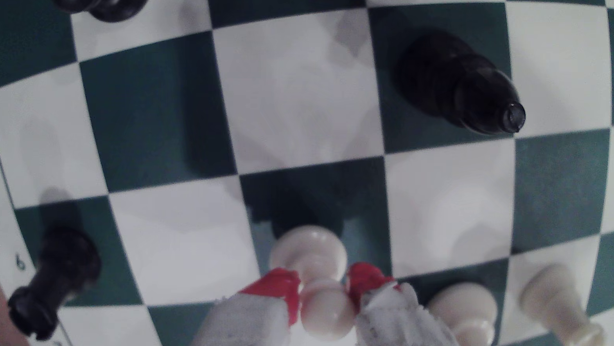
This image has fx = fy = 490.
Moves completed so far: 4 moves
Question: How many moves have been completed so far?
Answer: 4 moves

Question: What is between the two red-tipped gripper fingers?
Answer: A white chess piece

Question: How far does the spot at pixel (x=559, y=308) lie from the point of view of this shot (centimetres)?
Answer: 11.8

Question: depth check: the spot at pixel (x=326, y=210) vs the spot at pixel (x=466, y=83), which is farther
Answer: spot at pixel (x=326, y=210)

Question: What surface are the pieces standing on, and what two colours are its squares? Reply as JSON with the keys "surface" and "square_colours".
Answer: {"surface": "chessboard", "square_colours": ["dark green", "white"]}

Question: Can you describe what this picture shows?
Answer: A gripper with red tips reaches for a white chess piece on a checkered board, with other black and white pieces around it.

